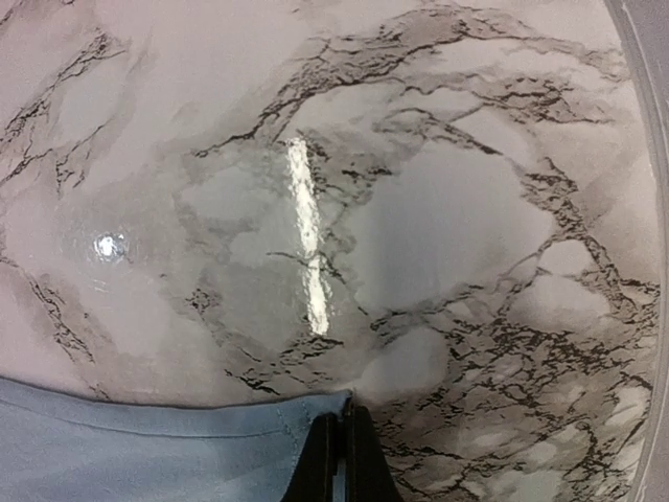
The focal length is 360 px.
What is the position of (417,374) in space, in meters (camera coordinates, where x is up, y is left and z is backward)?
(-0.035, -0.025, -0.093)

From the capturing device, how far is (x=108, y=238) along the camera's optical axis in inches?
4.04

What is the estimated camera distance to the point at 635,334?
8.3cm

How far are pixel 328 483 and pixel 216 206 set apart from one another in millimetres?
75

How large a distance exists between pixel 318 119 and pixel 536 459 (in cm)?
12.5

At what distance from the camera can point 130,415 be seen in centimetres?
10.6

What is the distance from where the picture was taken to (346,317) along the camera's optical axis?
0.309 ft

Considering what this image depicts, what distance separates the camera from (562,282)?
0.282ft

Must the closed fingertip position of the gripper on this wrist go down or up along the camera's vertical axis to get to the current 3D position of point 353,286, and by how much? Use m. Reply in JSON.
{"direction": "up", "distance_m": 0.042}

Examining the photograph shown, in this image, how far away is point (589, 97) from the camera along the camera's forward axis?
0.081m

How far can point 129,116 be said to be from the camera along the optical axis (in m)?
0.099

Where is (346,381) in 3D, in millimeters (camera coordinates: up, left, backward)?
(-37, -6, -95)

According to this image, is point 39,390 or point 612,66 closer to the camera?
point 612,66

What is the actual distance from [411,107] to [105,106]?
9.9 centimetres

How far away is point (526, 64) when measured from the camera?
0.083 m

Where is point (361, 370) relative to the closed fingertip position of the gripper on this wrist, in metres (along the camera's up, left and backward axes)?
(0.018, -0.009, -0.001)

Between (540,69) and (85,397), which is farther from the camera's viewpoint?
(85,397)

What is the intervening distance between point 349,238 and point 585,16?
0.108 m

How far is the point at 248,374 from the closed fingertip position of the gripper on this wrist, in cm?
2.9

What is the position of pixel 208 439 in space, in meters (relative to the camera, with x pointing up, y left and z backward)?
(-0.062, 0.038, -0.102)

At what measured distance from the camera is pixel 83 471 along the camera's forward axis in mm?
112

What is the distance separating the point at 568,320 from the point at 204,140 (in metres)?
0.117

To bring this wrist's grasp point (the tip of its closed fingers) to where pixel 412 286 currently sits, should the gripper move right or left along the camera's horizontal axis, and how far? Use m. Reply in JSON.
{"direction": "right", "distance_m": 0.021}

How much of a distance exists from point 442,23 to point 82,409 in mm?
182
